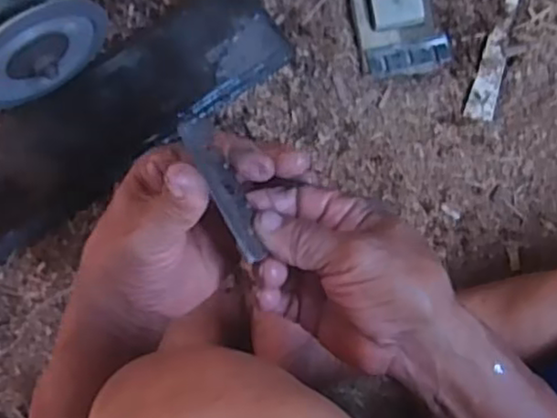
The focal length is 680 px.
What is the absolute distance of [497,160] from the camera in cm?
68.9

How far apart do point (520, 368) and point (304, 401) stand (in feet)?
0.54

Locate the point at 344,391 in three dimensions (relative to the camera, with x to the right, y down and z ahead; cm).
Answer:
(6.7, 18.3, 65.8)

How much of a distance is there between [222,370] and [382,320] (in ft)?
0.38

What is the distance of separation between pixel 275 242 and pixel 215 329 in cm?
25.4

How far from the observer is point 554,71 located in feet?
2.34

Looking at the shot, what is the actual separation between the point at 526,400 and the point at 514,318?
226mm

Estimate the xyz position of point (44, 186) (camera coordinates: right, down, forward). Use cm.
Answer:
(-21.3, -1.9, 63.5)

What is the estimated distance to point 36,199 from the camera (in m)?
0.63

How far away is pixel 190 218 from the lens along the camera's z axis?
0.36m

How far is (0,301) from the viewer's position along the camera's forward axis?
0.64 metres

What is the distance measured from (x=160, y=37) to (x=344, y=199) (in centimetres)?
33.6

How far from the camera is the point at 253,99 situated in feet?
2.24

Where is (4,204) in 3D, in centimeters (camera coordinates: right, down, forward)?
(-24.5, -0.2, 62.4)

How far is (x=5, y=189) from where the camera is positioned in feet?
2.06

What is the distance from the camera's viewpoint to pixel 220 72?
65.1 cm

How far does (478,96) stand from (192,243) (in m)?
0.40

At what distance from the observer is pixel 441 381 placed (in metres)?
0.35
